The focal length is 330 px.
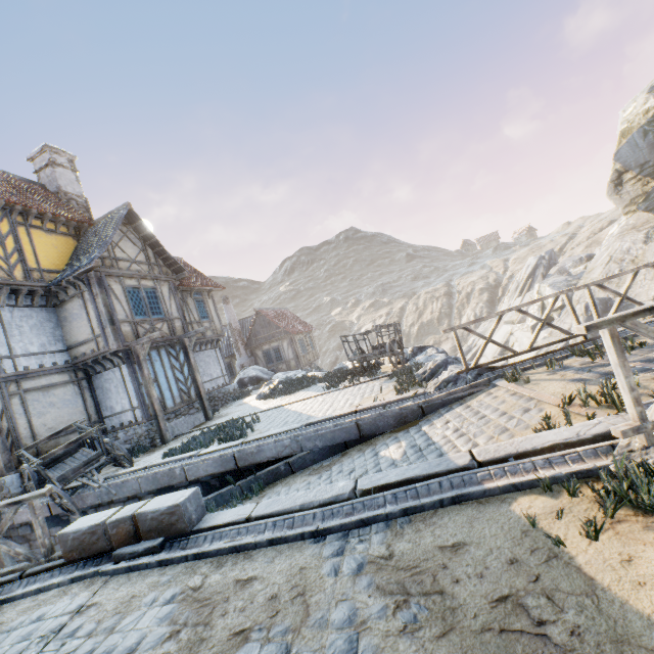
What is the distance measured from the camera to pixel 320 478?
6551mm

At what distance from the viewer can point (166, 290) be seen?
1533 centimetres

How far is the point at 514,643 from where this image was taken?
189cm

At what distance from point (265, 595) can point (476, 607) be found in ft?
5.88

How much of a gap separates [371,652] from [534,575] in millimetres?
1221

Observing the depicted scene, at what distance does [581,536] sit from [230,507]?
6785mm

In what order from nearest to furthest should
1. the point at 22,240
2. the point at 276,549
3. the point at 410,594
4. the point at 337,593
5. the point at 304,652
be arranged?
the point at 304,652, the point at 410,594, the point at 337,593, the point at 276,549, the point at 22,240

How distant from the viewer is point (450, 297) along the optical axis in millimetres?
59094

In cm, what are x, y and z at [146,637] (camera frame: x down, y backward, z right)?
(273, -288, -159)

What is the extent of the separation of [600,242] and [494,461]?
52874 millimetres

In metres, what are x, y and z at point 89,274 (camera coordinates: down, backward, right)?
(-1.97, -12.21, -8.87)

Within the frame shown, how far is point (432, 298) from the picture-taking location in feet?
200

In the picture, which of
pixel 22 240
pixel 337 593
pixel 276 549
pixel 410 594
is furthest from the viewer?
pixel 22 240

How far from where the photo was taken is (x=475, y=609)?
2.16 metres

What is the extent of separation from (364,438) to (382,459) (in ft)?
4.31

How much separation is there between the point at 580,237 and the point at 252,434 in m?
60.3

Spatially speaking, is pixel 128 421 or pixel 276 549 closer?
pixel 276 549

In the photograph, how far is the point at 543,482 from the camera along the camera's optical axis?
10.0 ft

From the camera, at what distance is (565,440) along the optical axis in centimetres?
352

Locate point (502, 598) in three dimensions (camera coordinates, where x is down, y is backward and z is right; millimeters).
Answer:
(1808, -2180, 1168)

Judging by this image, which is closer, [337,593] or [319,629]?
[319,629]

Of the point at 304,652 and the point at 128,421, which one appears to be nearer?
the point at 304,652

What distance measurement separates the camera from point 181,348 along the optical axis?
50.4 ft
